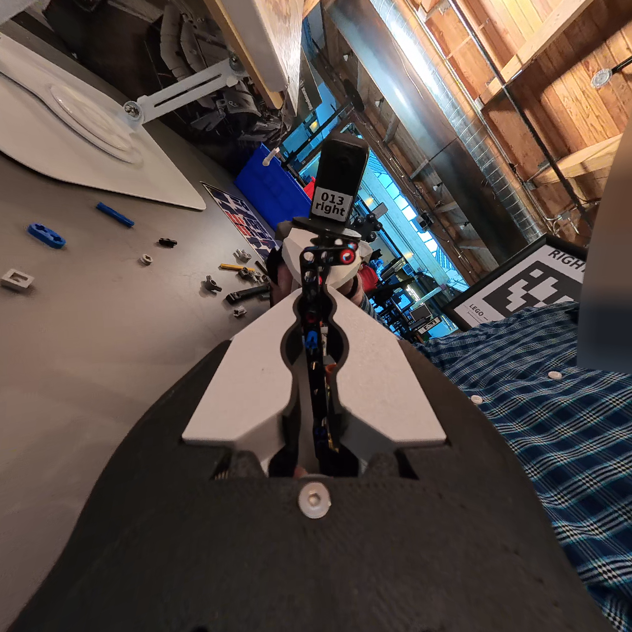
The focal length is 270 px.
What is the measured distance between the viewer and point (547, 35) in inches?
88.59

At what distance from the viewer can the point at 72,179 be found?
186 millimetres

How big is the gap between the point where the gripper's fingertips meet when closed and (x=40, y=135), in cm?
22.7

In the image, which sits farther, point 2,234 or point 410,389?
point 2,234

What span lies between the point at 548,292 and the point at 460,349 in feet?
1.148

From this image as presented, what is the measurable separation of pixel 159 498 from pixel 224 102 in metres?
0.607

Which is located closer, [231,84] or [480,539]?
[480,539]

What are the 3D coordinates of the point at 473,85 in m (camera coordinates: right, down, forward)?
(2.030, -2.972, 3.417)

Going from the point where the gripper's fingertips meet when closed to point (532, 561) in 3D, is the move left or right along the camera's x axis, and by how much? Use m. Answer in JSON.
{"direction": "right", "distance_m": 0.037}

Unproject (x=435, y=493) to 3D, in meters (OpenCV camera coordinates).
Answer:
(0.023, 0.034, 0.050)

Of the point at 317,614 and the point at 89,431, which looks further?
the point at 89,431

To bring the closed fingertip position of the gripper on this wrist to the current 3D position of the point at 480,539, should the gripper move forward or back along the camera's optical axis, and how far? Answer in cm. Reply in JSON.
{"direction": "back", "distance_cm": 10.7}

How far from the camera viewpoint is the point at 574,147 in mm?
3077

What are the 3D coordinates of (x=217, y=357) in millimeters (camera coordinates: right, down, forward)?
(-32, 14, 87)

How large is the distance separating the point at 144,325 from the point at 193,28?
44.9 centimetres

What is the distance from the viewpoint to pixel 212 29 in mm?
375

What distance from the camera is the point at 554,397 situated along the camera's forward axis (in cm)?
24.4

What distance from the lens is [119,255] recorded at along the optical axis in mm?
183

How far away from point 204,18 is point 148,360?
480 millimetres

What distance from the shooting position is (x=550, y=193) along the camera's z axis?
11.668 feet

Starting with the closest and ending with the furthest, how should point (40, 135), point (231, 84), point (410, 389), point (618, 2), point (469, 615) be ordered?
point (469, 615) → point (410, 389) → point (40, 135) → point (231, 84) → point (618, 2)

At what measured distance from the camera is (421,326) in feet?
12.151

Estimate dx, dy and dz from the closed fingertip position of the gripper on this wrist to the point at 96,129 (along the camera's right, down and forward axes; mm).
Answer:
(-195, -151, 85)

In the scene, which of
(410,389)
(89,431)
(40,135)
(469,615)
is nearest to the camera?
(469,615)

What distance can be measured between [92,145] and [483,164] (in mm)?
4287

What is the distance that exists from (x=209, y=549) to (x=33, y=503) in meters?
0.088

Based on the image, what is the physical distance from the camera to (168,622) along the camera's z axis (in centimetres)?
3.7
